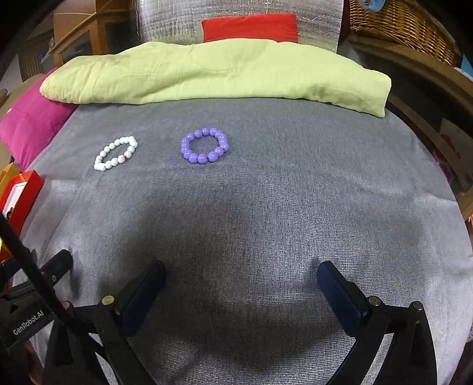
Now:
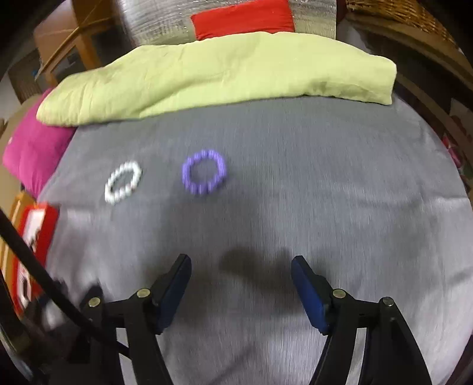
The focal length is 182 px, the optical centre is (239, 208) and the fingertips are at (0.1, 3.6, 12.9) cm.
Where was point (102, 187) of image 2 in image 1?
[92, 160]
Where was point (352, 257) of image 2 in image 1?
[356, 235]
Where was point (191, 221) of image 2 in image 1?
[186, 188]
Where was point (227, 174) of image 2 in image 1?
[228, 148]
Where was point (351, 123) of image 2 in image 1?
[347, 125]
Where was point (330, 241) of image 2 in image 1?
[333, 216]
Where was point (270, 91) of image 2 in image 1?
[272, 91]
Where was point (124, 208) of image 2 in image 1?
[113, 176]
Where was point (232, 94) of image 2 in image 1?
[236, 89]
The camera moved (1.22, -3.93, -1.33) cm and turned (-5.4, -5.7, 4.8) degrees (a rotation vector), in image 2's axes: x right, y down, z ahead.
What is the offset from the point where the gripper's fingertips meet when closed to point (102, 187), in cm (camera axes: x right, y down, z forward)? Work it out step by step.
In image 1: (92, 160)
Lens distortion: too large to triangulate
Depth by eye: about 21.4 cm
Right of the camera: about -20.4 cm
Down from the camera: about -3.1 cm
From the fingertips = (right, down, depth) - fingertips = (-20.4, -3.1, 21.4) - (0.1, 3.6, 12.9) = (-20.5, -6.7, 8.5) cm
Between the fingers? no
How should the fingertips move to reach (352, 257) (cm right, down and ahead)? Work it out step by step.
In image 1: (356, 235)
Lens distortion: too large to triangulate
Depth by eye: about 12.6 cm
Right of the camera: about 9.4 cm
Down from the camera: about 4.1 cm
From the fingertips = (right, down, depth) - fingertips = (9.4, 4.1, 12.6) - (0.1, 3.6, 12.9) = (9.3, 0.5, -0.3) cm
Between the fingers? no
